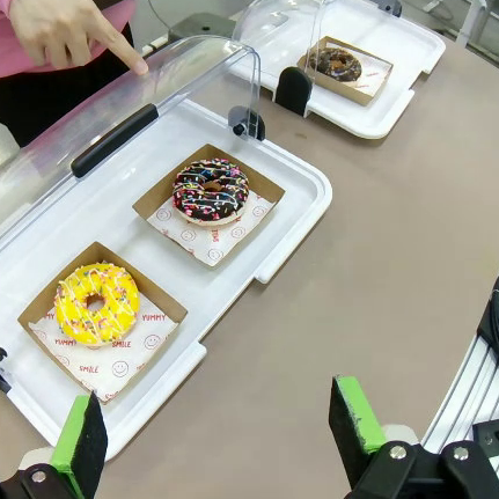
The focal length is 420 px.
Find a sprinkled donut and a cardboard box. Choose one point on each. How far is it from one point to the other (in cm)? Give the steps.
Sprinkled donut: pixel (211, 188), depth ≈ 49.7 cm
Cardboard box: pixel (149, 205), depth ≈ 51.0 cm
Difference in the image plane ≈ 7.8 cm
Depth difference = 51.0 - 49.7 = 1.3 cm
Distance = sqrt(difference in the image plane^2 + depth difference^2) = sqrt(7.8^2 + 1.3^2) = 7.9 cm
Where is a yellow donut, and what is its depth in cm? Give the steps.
Location: (108, 283)
Opposite edges: (56, 313), (138, 296)
Size in pixels = sqrt((138 - 56)^2 + (313 - 296)^2) = 84 px
True size ≈ 9.1 cm
Distance = focal length * true size / size in pixels = 420 * 9.1 / 84 = 45.5 cm
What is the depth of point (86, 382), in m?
0.41
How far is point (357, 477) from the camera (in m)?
0.10
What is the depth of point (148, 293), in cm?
46.3
